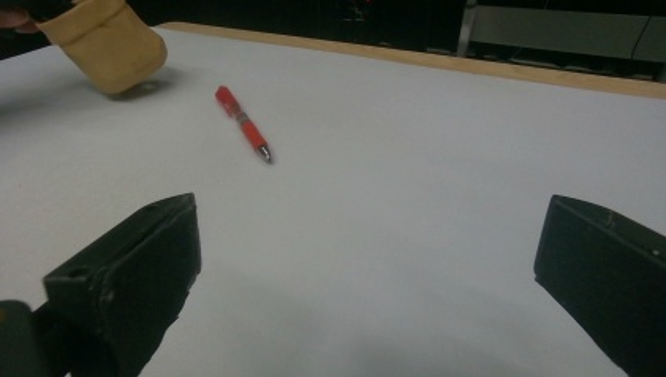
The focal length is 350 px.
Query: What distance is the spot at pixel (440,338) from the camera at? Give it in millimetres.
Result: 155 millimetres
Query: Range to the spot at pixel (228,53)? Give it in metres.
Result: 0.458 metres
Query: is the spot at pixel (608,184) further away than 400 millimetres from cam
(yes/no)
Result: no
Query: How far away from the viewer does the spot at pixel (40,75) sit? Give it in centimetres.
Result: 43.2 centimetres
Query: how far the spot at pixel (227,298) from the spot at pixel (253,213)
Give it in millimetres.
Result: 62 millimetres
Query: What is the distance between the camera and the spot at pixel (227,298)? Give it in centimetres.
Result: 17.5 centimetres
